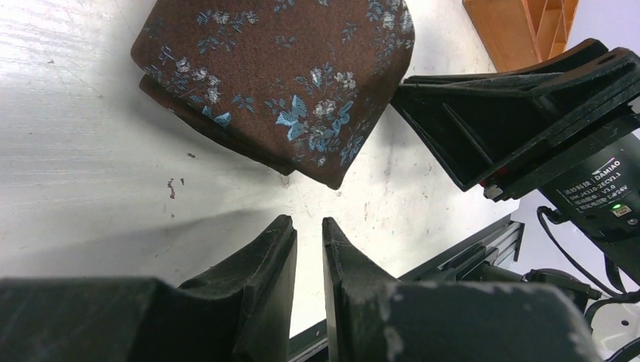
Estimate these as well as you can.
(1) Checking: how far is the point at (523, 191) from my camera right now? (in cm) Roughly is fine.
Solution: 19cm
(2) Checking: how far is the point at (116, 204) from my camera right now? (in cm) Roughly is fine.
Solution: 12cm
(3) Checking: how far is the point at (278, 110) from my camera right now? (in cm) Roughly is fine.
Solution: 10cm
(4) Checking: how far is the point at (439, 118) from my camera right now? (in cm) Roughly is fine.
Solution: 21cm
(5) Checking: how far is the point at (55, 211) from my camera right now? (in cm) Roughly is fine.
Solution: 11cm
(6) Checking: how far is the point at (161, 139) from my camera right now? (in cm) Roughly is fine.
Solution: 13cm
